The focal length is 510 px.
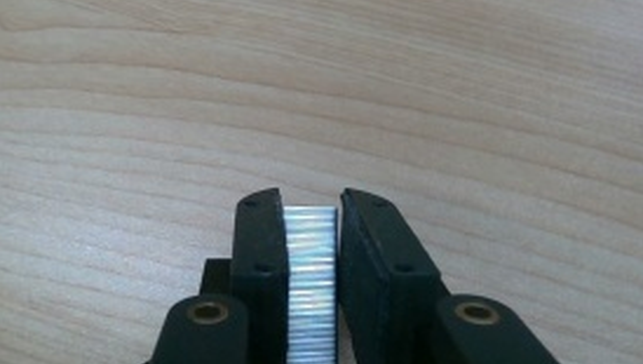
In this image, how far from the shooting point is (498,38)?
0.500 ft

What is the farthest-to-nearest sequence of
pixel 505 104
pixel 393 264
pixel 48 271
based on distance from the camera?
pixel 505 104
pixel 48 271
pixel 393 264

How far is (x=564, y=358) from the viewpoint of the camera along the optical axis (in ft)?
0.38

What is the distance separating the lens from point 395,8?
15.7cm

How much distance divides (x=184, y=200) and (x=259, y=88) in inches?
1.54

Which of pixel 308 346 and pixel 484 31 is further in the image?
pixel 484 31

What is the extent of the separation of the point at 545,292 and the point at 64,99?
0.14m

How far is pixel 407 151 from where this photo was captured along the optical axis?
0.446 feet

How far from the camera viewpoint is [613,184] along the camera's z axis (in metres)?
0.13

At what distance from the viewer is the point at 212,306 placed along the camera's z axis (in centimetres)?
7.0

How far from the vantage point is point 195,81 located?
145 millimetres

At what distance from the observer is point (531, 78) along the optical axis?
0.15 meters

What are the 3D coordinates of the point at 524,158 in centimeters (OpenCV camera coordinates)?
(5.1, -0.6, 13.6)

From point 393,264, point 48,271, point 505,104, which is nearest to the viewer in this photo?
point 393,264

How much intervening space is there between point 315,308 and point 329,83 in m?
0.07

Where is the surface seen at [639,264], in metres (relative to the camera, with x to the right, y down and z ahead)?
(0.072, 0.019, 0.124)

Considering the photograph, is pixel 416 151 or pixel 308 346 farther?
pixel 416 151

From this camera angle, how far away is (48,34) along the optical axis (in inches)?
5.99

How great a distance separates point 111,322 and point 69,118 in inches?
2.40

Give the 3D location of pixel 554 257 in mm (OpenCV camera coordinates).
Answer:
(54, 18, 124)

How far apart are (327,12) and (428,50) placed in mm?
32

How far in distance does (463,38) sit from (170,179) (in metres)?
0.09

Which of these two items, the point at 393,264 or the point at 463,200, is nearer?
the point at 393,264
